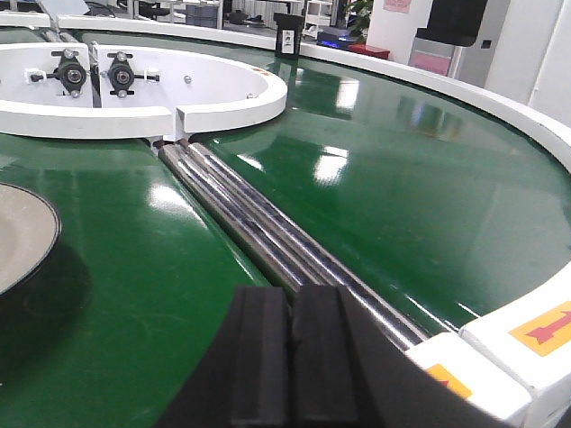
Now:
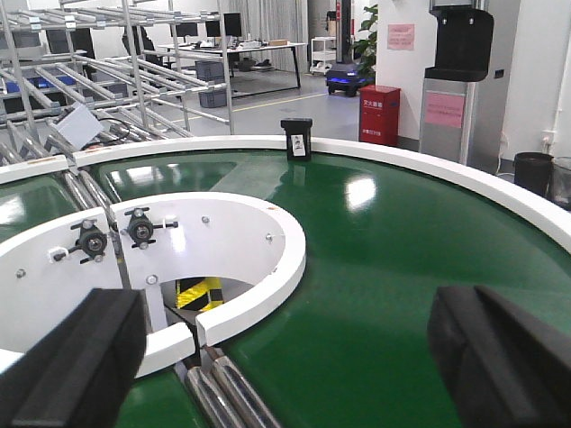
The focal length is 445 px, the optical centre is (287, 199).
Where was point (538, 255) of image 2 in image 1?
[500, 134]
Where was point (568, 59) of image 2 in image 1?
[553, 38]
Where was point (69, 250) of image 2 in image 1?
[47, 75]
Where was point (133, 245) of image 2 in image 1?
[112, 91]
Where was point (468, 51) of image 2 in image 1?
[461, 17]
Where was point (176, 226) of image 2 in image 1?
[157, 80]
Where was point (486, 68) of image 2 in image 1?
[475, 36]
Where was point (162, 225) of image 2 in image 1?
[143, 76]
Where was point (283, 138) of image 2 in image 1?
[273, 39]
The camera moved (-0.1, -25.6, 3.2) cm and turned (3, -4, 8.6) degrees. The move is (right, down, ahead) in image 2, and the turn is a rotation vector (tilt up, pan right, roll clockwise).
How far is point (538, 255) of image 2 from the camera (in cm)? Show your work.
Same point in image 1: (500, 134)
Lens distortion: small
With the camera's turn undone = (500, 134) rotated by (-3, 4, -8.6) degrees = (527, 121)
Shift in y = 121 − 255 = -134 px
Pixels from centre = 121 − 199 = -78 px
Depth = (focal length × move down − pixels from centre × move ahead) / shift = (445 × (-25.6) − (-78) × 3.2) / (-134) = (-11392 − (-249.6)) / (-134) = -11142.4 / (-134) = 83.2 cm
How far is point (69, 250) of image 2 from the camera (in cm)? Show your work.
Same point in image 1: (47, 75)
Lens distortion: small
With the camera's turn undone = (47, 75) rotated by (-3, 4, -8.6) degrees = (75, 137)
Shift in y = 137 − 250 = -113 px
Pixels from centre = 137 − 199 = -62 px
Depth = (focal length × move down − pixels from centre × move ahead) / shift = (445 × (-25.6) − (-62) × 3.2) / (-113) = (-11392 − (-198.4)) / (-113) = -11193.6 / (-113) = 99.1 cm
